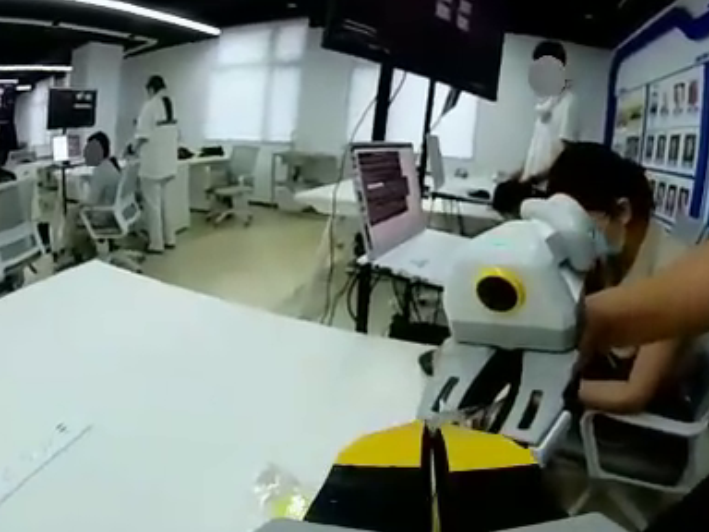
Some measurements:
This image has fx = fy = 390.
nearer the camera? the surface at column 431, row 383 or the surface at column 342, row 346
When the surface at column 431, row 383 and the surface at column 342, row 346 are compared by distance to the camera, the closer is the surface at column 431, row 383.

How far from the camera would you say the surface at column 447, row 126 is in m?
The surface at column 447, row 126 sits 4.34m from the camera.

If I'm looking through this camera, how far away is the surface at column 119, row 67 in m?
The distance from the camera to the surface at column 119, row 67 is 5.18m.

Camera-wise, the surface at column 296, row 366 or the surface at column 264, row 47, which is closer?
Comparing the surface at column 296, row 366 with the surface at column 264, row 47, the nearer to the camera is the surface at column 296, row 366.

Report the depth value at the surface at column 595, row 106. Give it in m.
Seen from the camera, the surface at column 595, row 106 lies at a depth of 3.53m.

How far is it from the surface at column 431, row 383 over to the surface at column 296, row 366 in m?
Between the surface at column 431, row 383 and the surface at column 296, row 366, the distance is 0.44m.

